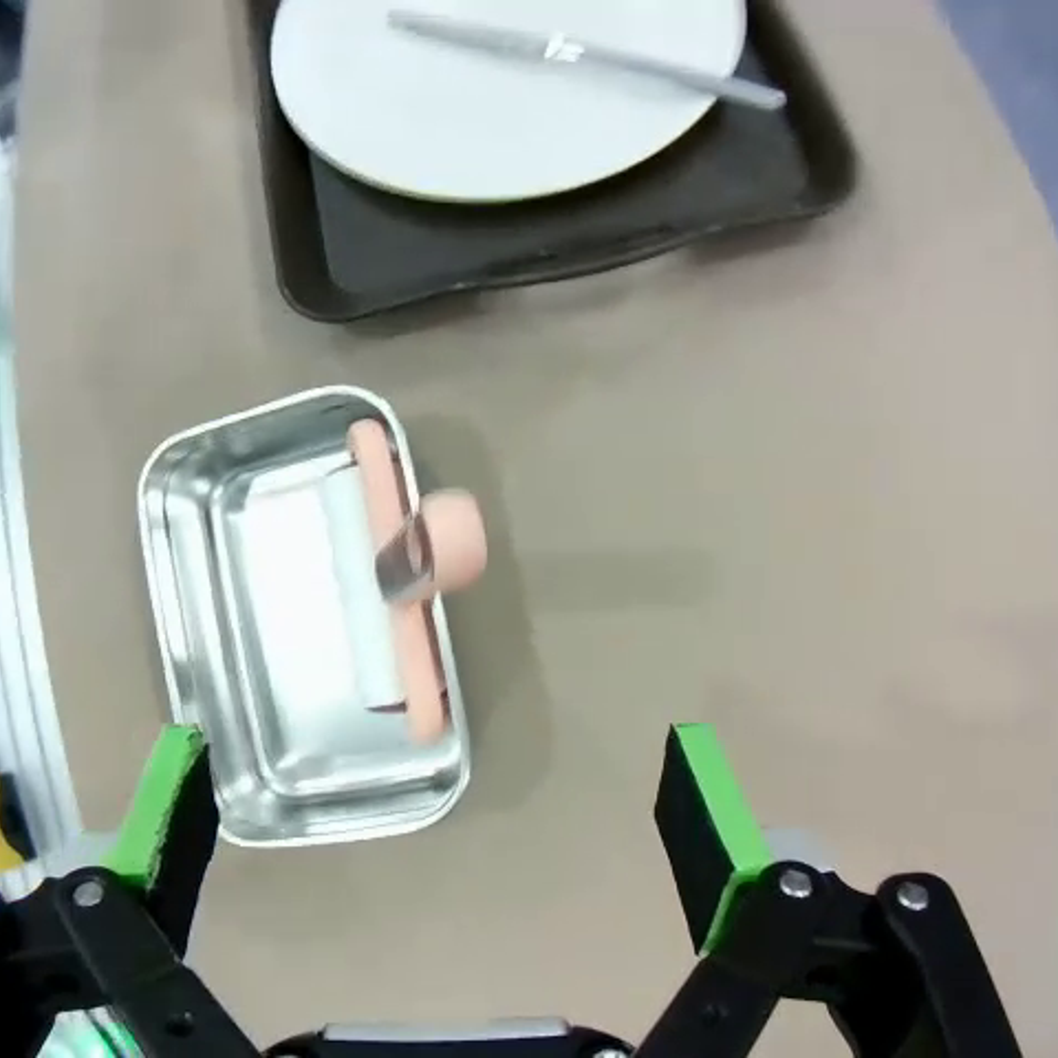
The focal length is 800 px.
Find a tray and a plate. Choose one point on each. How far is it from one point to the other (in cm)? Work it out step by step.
Tray: pixel (254, 523), depth ≈ 38.9 cm
Plate: pixel (424, 120), depth ≈ 36.7 cm
Gap across the image ≈ 22.1 cm
Depth gap = 38.9 − 36.7 = 2.2 cm
Distance = √(gap across the image² + depth gap²) = √(22.1² + 2.2²) = 22.2 cm
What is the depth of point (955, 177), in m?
0.324
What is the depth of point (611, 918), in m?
0.343
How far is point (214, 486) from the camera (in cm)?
38.3
